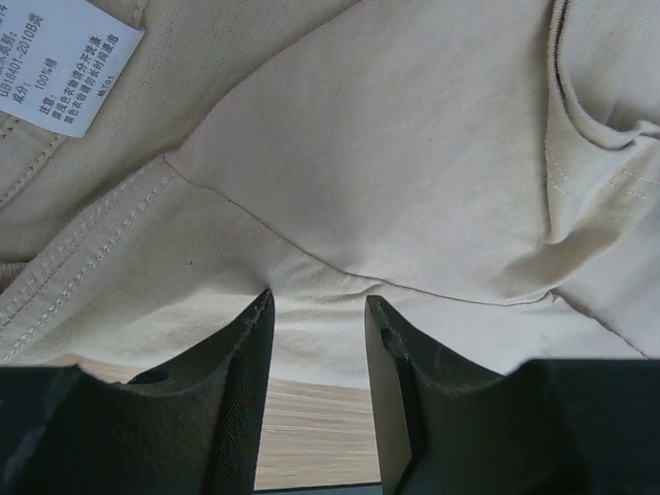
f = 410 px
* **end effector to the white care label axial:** 0.7 centimeters
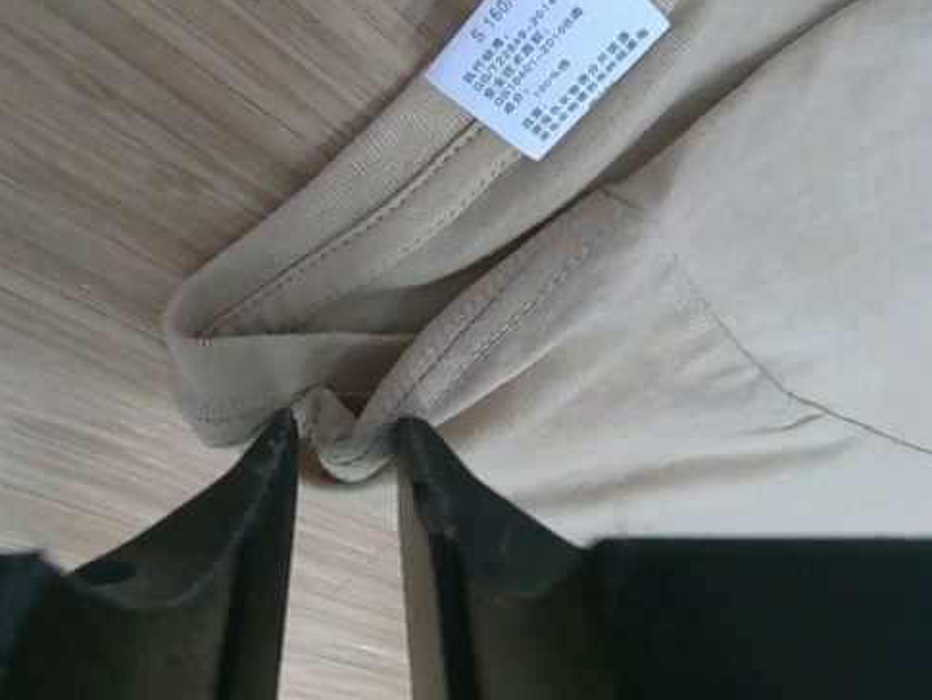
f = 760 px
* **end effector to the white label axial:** 3.6 centimeters
